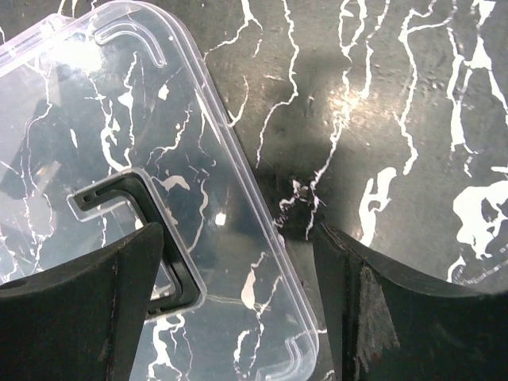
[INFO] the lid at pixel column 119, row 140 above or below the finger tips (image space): above
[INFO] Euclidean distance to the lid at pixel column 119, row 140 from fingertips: 0.083 m
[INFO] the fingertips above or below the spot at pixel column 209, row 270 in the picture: above
